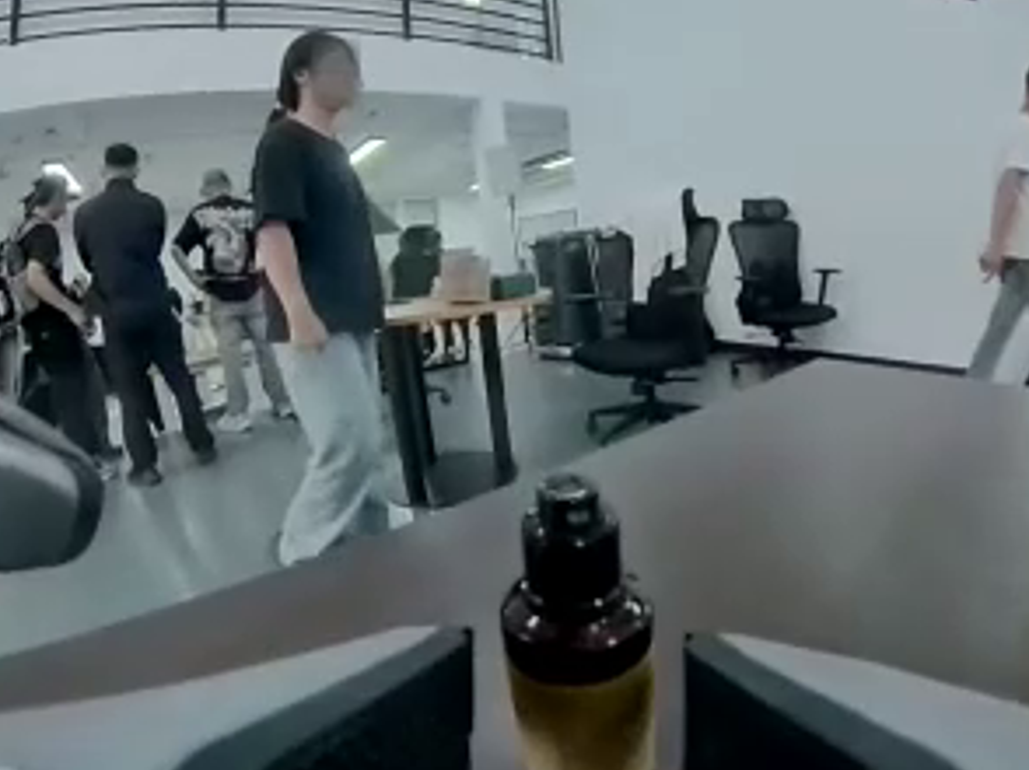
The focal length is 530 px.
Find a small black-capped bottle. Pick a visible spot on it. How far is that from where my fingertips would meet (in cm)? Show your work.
Where the fingertips would meet: at (544, 630), depth ≈ 10.7 cm
Small black-capped bottle: at (575, 621), depth ≈ 9.6 cm
Forward = object depth − fingertip depth = 9.6 − 10.7 = -1.1 cm
Right of the fingertips ≈ 0.7 cm
Down from the fingertips ≈ -0.7 cm
Straight-line distance = √(forward² + right² + down²) = √((-1.1)² + 0.7² + (-0.7)²) = 1.5 cm
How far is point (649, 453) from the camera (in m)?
0.31
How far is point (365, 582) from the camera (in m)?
0.20
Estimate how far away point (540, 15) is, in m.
4.64
